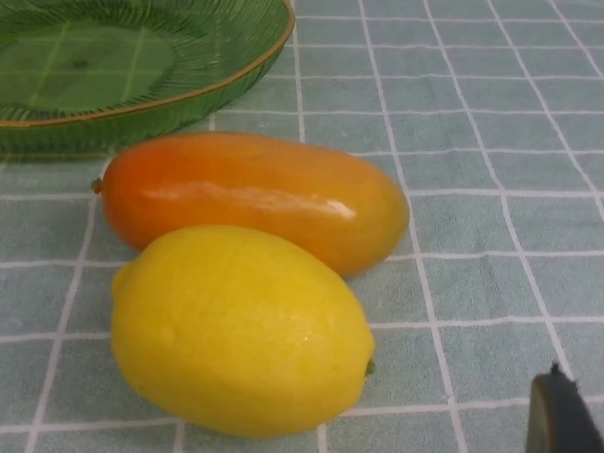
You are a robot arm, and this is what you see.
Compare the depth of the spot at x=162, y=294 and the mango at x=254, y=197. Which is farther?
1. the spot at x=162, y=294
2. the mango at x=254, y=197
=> 2
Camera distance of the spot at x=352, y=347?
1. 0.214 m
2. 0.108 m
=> 1
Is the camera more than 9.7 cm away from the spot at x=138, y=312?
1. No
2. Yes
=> 2
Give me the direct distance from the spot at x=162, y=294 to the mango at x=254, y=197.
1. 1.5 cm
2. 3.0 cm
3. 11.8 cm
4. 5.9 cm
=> 4
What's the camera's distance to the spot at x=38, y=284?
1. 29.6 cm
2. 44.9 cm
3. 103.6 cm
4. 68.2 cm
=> 1
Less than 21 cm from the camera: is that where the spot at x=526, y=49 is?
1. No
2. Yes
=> 1
